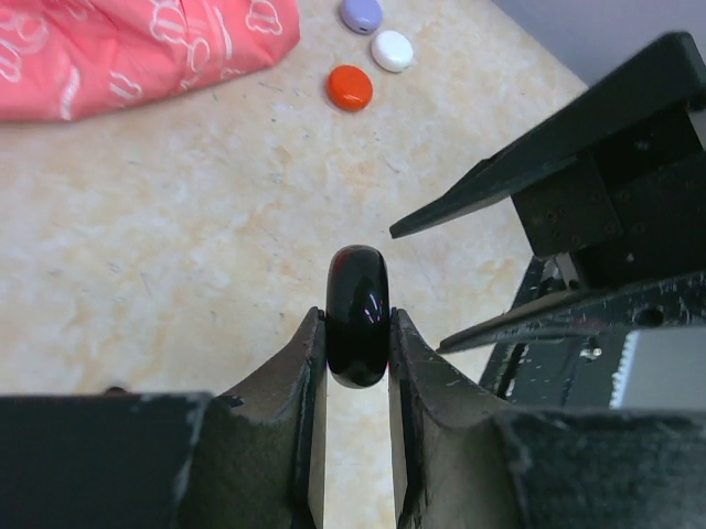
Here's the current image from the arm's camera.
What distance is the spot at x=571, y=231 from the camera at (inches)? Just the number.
7.9

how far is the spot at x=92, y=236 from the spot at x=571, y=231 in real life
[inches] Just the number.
12.8

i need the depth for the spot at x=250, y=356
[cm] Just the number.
33.7

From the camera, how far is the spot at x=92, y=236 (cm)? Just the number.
32.2

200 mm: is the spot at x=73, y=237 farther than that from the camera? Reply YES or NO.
YES

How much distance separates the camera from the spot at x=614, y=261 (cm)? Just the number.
19.3

